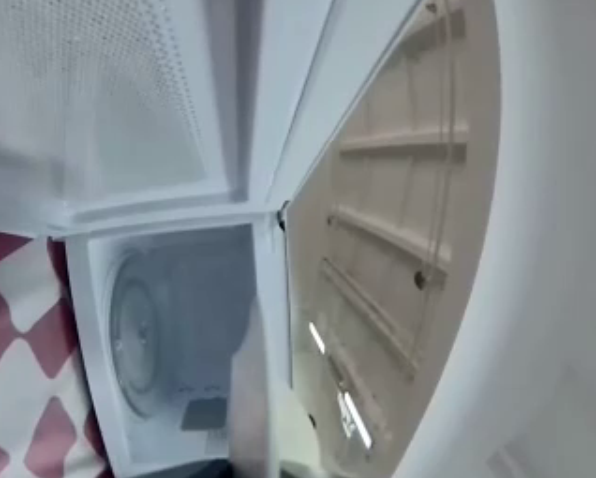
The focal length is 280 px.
**Question:** Out of the spot at pixel (242,190) and the spot at pixel (370,102), which is closer in?
A. the spot at pixel (242,190) B. the spot at pixel (370,102)
**Answer:** A.

**Question:** Give me the range from the camera to the spot at pixel (105,291).
A. 494 mm B. 269 mm C. 146 mm
**Answer:** B.

**Question:** Estimate depth: the spot at pixel (120,70).
A. 251 mm B. 119 mm C. 82 mm D. 173 mm
**Answer:** C.

**Question:** What's the depth to the spot at pixel (233,109)?
A. 251 mm B. 124 mm C. 508 mm D. 1030 mm
**Answer:** B.

**Question:** Looking at this photo, is the spot at pixel (100,135) or the spot at pixel (471,205) farther from where the picture was taken?
A. the spot at pixel (100,135) B. the spot at pixel (471,205)
**Answer:** B.

**Question:** Compute the norm of the vector from the spot at pixel (233,109) to the spot at pixel (100,135).
A. 33 mm B. 64 mm
**Answer:** B.

